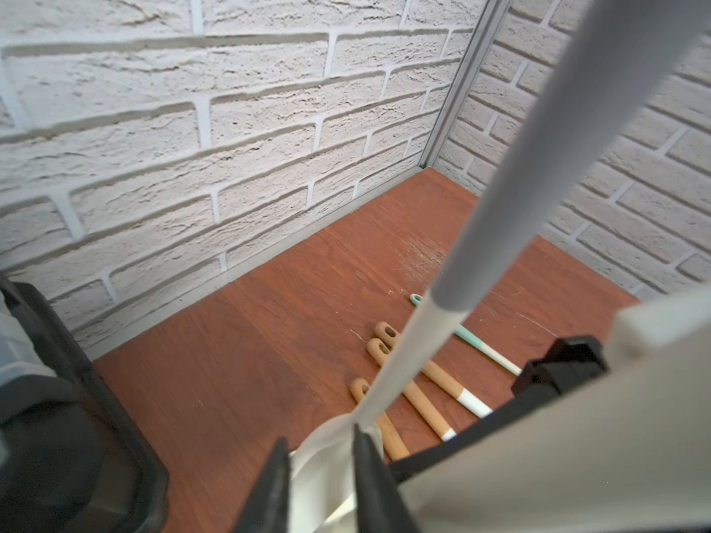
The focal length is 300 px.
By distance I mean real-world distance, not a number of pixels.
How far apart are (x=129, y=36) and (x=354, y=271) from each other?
1.159 feet

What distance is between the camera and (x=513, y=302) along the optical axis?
52.1cm

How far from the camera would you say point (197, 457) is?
0.265 meters

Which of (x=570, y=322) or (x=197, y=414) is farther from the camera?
(x=570, y=322)

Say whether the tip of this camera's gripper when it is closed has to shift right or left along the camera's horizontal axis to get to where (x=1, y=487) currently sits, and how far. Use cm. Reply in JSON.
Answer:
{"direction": "left", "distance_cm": 12.6}

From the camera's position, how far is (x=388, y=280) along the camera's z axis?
1.571 ft

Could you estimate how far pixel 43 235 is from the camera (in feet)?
0.706

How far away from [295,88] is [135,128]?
0.174m

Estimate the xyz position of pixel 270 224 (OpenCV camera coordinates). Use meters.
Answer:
(-0.129, -0.058, 0.436)

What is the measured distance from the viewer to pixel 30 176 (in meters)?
0.190

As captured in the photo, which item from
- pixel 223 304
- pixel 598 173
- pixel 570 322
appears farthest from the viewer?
pixel 598 173

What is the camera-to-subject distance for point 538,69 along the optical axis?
23.35 inches

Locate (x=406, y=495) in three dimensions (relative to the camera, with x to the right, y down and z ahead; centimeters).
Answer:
(1.4, 5.9, 8.2)

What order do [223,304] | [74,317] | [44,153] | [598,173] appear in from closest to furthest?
[44,153]
[74,317]
[223,304]
[598,173]

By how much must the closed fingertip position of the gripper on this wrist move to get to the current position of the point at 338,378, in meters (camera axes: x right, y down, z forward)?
(-0.012, 0.073, 0.260)

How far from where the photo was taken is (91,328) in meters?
0.287

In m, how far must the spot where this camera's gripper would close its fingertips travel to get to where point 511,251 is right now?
0.076

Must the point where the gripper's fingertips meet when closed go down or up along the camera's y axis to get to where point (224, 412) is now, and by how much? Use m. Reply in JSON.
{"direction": "down", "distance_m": 0.091}

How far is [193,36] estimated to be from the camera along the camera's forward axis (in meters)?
0.226

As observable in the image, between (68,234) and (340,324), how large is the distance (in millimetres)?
297

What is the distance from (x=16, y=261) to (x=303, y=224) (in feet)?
1.151

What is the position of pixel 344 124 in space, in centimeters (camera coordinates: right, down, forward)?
(-2.0, -19.4, 44.5)

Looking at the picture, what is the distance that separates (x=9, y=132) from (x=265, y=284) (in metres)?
0.280

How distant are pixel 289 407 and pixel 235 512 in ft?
0.318

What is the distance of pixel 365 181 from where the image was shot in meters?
0.597

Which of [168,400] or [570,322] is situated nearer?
[168,400]

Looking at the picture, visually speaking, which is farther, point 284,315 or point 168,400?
point 284,315
